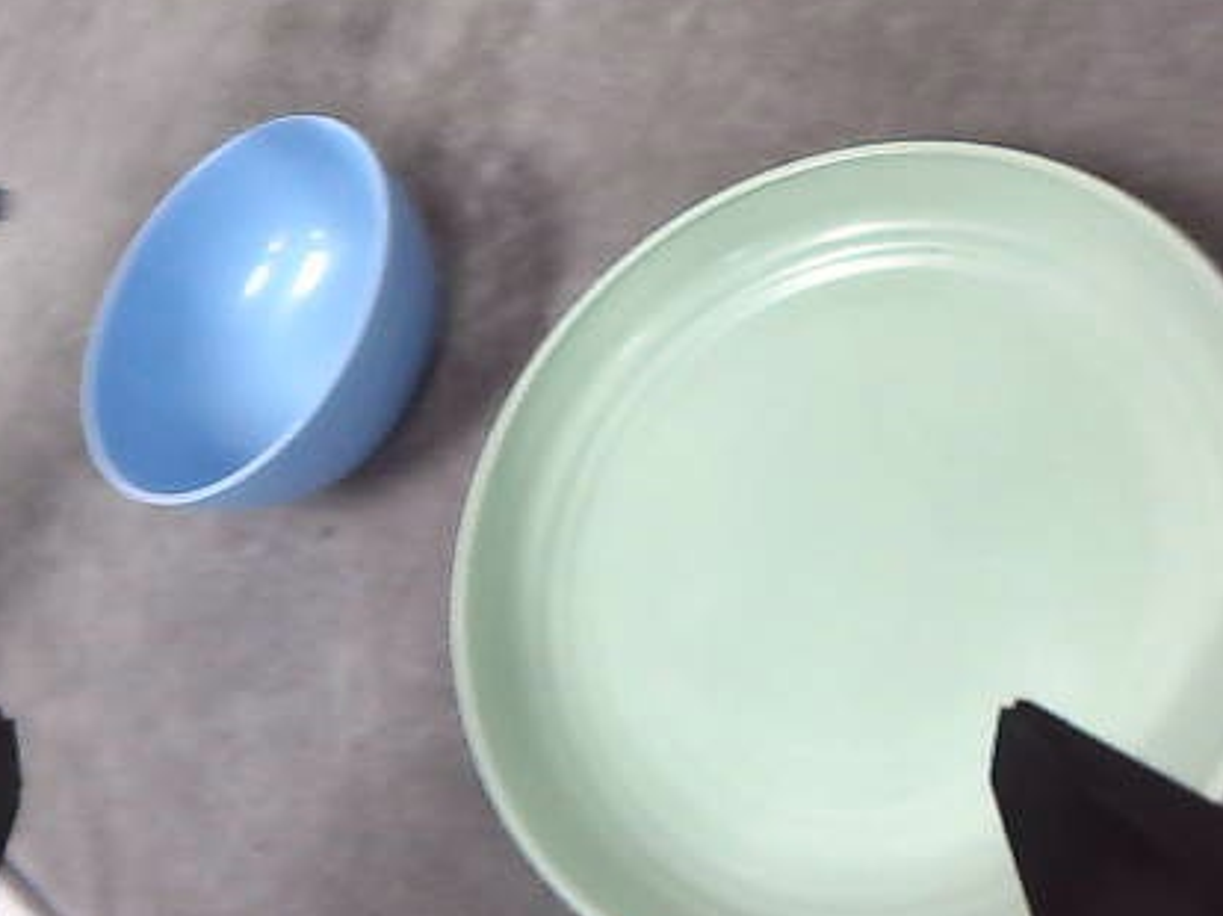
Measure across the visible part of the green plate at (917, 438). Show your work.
Actual span ≈ 19.4 cm
Opposite edges: (538, 866), (1217, 269)
Apparent span = sqrt((1217 - 538)^2 + (866 - 269)^2) = 904 px
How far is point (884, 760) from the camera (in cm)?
29.5
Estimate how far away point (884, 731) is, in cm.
29.7
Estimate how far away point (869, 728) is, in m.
0.299
